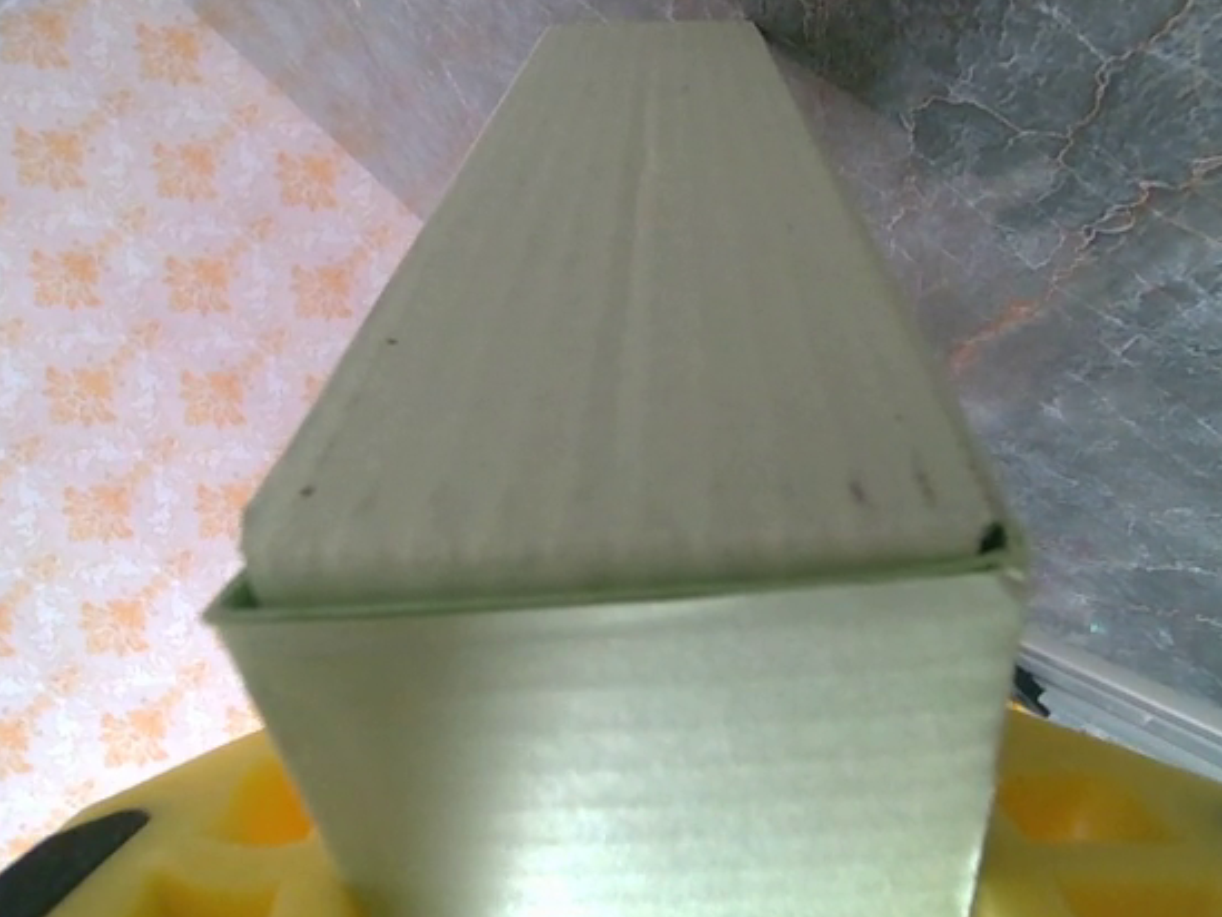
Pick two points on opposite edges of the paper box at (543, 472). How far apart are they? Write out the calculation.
Real size ≈ 4.3 cm
Edges: (272, 472), (987, 472)
Apparent size = 987 - 272 = 715 px
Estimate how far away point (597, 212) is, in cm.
8.5
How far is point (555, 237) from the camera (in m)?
0.080
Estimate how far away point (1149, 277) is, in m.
0.146
